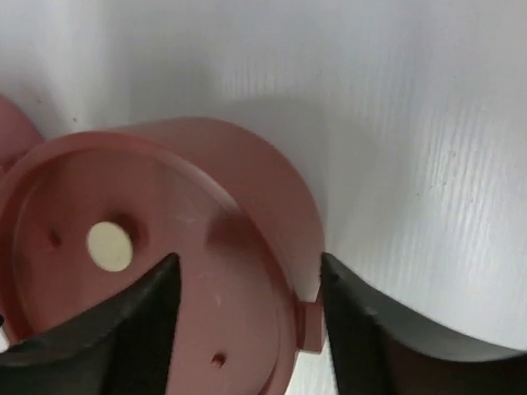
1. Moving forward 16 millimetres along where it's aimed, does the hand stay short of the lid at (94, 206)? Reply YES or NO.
YES
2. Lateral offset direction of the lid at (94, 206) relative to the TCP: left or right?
left
